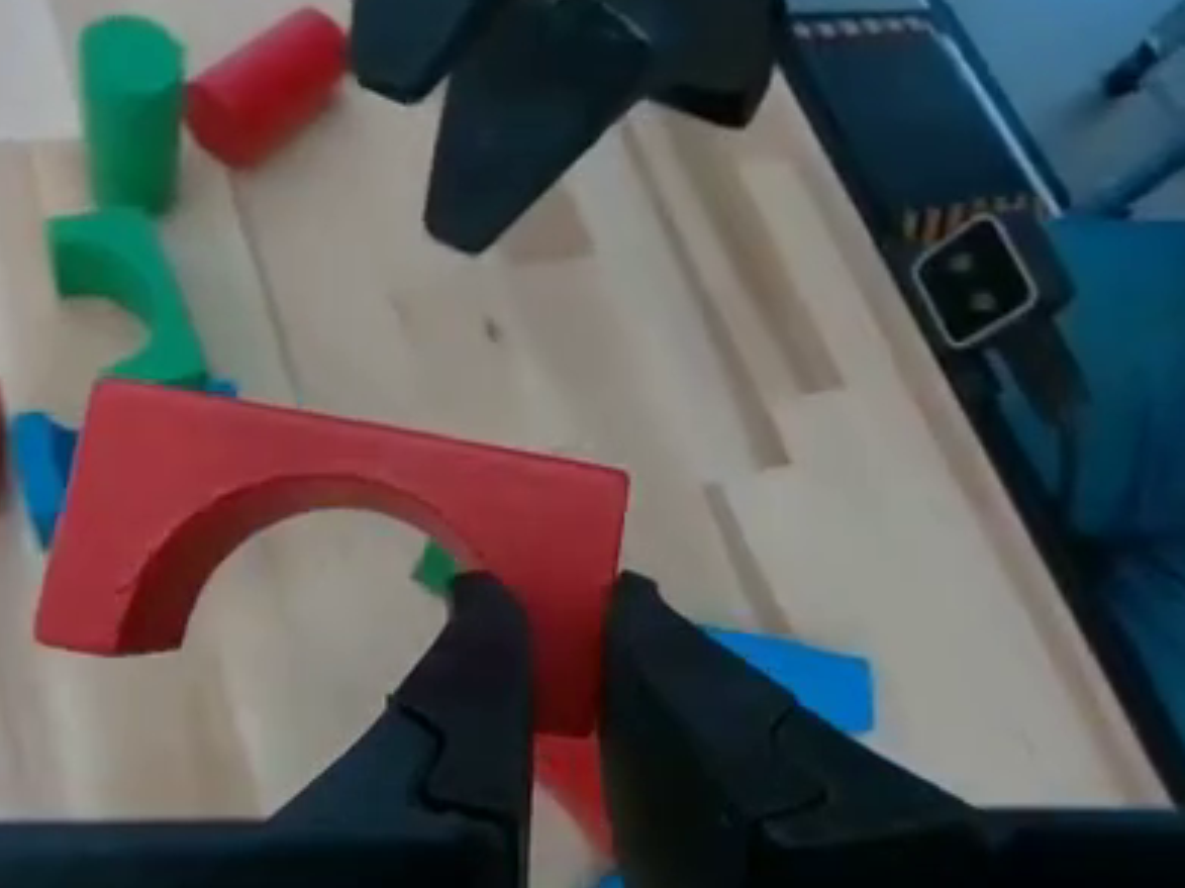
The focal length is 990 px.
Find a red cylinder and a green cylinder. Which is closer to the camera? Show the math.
Red cylinder: at (256, 98), depth ~ 33.1 cm
Green cylinder: at (128, 46), depth ~ 28.0 cm
Depths: 28.0 < 33.1
Answer: green cylinder
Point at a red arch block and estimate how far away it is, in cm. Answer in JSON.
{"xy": [201, 465], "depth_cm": 10.7}
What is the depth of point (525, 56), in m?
0.180
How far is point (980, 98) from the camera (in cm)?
189.3
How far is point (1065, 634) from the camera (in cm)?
37.8
